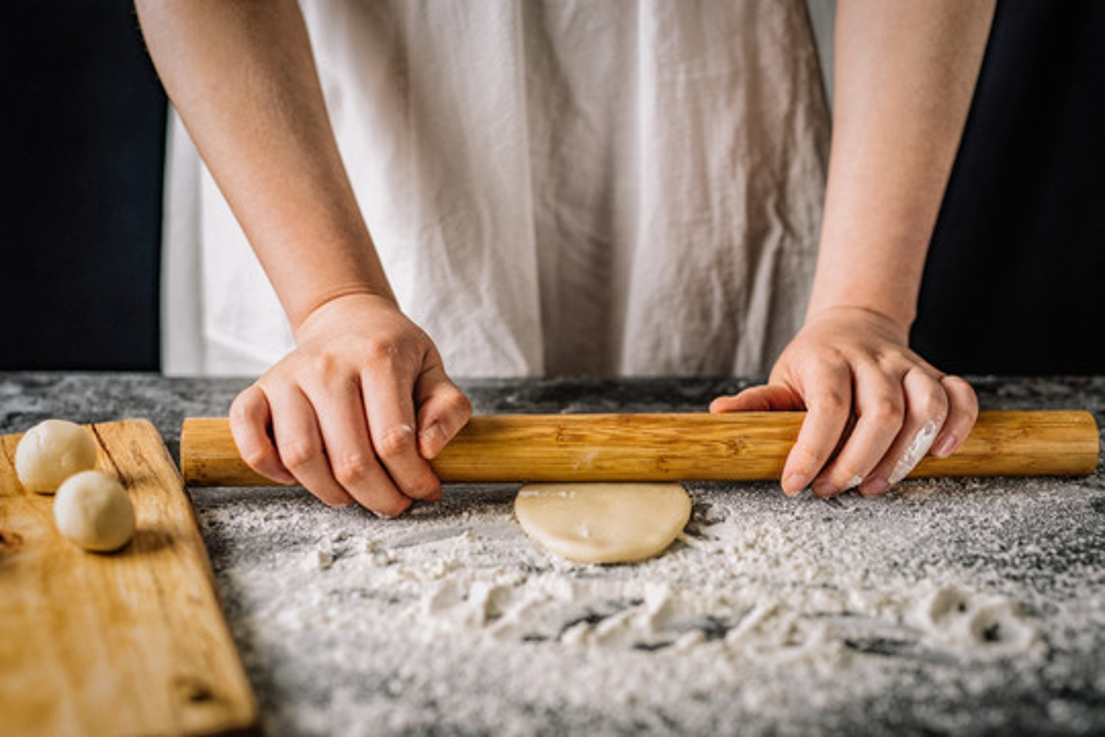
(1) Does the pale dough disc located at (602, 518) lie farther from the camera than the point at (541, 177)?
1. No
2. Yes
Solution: 1.
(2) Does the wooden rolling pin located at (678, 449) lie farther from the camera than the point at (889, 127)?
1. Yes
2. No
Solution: 2.
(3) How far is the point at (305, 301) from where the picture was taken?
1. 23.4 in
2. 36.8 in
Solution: 1.
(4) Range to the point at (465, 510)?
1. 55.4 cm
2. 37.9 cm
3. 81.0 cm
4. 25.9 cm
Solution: 1.
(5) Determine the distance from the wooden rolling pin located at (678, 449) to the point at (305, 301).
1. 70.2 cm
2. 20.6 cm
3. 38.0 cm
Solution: 2.
